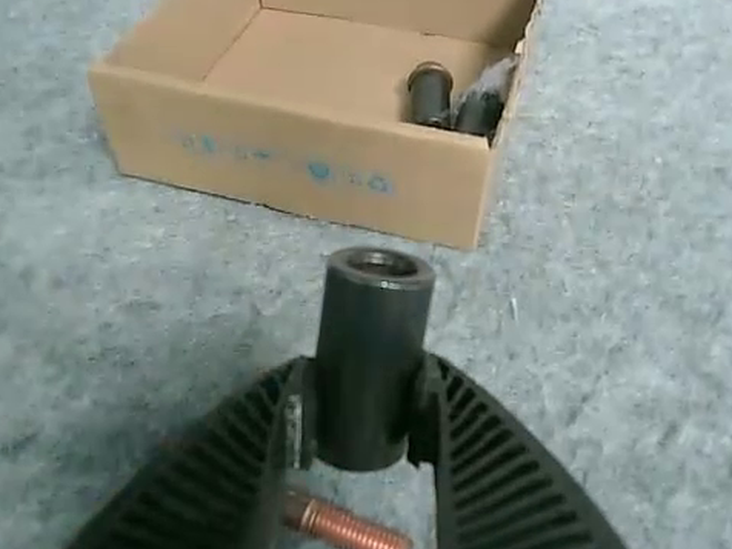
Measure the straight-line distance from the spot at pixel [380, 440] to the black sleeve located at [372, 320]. Straight line: 2.3 cm.
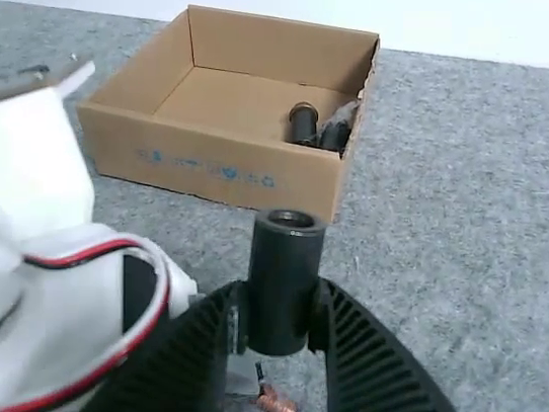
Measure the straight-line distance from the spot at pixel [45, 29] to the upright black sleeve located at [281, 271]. Straight line: 43.0 cm.
